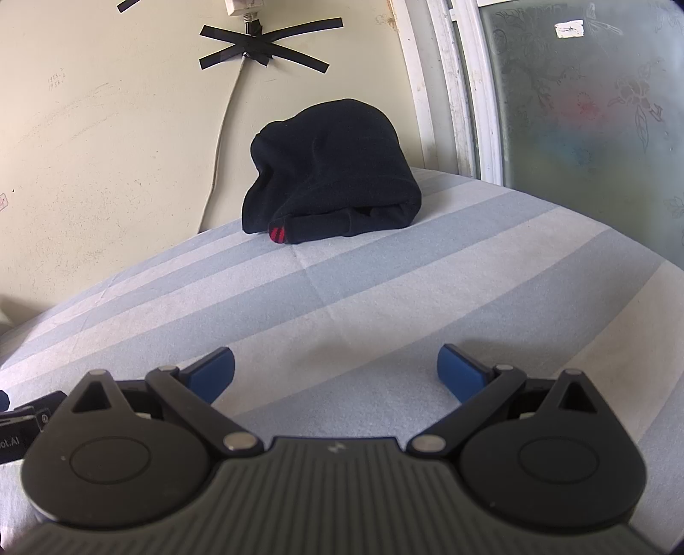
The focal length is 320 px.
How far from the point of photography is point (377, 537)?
3.5cm

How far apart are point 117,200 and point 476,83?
1.703ft

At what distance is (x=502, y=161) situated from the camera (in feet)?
1.247

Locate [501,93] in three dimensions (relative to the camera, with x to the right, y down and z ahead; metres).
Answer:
(0.208, -0.241, 0.322)

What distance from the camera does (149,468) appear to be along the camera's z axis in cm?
4.3

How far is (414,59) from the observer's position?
1.308 feet

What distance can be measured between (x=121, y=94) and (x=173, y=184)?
6.25 inches

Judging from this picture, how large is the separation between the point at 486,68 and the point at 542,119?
9.7 centimetres

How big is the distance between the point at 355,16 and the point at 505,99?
0.833 ft

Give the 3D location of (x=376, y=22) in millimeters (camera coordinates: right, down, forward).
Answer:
(57, -400, 373)

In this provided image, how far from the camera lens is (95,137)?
12.06 inches

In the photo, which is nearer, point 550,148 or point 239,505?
point 239,505

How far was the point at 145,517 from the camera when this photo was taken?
0.032m

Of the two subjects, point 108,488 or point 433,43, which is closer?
point 108,488

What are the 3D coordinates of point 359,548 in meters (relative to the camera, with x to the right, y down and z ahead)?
(0.003, 0.038, 0.033)

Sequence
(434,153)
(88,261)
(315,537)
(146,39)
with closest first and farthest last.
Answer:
(315,537), (146,39), (88,261), (434,153)

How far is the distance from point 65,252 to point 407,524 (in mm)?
525

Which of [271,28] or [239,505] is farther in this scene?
[271,28]

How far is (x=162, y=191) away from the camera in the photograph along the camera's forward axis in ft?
1.230

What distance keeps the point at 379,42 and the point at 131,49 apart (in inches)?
14.39

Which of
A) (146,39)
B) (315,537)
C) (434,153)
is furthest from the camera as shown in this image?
(434,153)

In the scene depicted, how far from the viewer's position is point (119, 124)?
12.37 inches

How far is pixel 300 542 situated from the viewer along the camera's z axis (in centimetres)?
3.4
